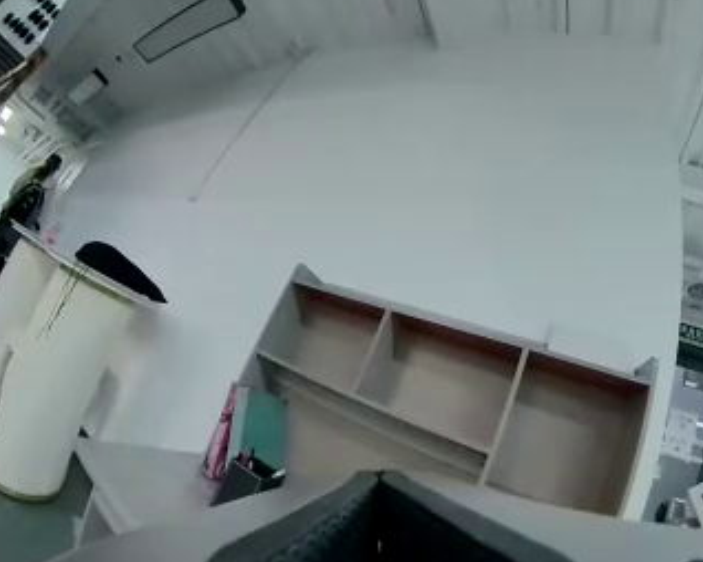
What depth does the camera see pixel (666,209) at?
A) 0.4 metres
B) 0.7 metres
B)
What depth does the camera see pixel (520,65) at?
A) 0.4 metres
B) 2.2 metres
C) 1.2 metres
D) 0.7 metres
C)
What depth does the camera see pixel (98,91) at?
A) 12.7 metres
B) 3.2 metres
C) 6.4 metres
B)
